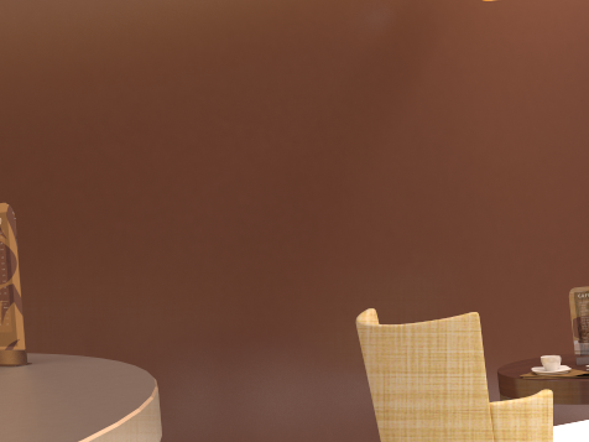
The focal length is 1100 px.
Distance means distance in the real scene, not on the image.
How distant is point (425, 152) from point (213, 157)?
53.2 inches

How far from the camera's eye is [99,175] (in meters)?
5.11

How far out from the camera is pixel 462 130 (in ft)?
20.9

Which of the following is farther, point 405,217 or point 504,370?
point 405,217

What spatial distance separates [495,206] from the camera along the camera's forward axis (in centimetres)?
645

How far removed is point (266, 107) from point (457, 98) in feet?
4.14

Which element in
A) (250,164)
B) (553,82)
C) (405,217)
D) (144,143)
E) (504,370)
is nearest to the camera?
(504,370)

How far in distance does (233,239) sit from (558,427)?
2467mm

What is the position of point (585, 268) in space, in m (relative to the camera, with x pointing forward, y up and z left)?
(6.71, -0.28, -1.74)

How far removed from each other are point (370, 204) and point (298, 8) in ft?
3.73

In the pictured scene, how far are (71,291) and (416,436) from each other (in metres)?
1.73

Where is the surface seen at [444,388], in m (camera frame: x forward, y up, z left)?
(4.12, -0.61, -0.55)

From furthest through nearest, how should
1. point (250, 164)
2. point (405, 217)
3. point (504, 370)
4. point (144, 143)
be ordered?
1. point (405, 217)
2. point (250, 164)
3. point (144, 143)
4. point (504, 370)

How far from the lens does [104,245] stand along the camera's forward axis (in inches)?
201

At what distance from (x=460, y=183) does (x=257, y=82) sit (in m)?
1.40

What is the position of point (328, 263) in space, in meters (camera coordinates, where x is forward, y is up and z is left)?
(5.88, -0.22, -0.18)

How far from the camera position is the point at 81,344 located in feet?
16.4

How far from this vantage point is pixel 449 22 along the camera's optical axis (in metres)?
6.37

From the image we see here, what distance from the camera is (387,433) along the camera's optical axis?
4.34 meters

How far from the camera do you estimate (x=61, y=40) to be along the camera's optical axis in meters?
5.02

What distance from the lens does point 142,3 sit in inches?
210

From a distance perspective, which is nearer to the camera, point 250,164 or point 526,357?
point 250,164

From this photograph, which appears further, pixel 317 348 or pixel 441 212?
pixel 441 212
